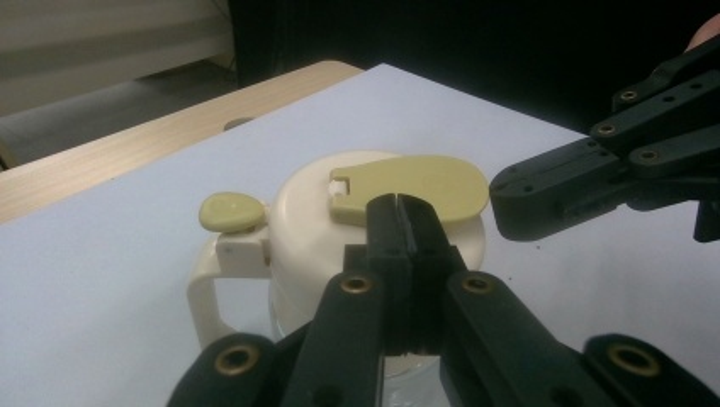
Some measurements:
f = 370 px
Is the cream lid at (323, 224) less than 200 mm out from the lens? Yes.
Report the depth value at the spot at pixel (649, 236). 315 mm.
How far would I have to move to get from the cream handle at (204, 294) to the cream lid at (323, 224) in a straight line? 61 mm.
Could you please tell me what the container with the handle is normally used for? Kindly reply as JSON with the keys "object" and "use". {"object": "lidded jug", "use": "holding and pouring liquids"}
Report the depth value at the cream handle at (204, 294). 144 mm.
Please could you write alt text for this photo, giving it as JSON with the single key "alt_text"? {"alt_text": "Black robot grippers near a cream jug with a yellow-green flap on its lid, standing on a pale surface."}
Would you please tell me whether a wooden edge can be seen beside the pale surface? Yes, a light wooden edge can be seen beside the pale surface.
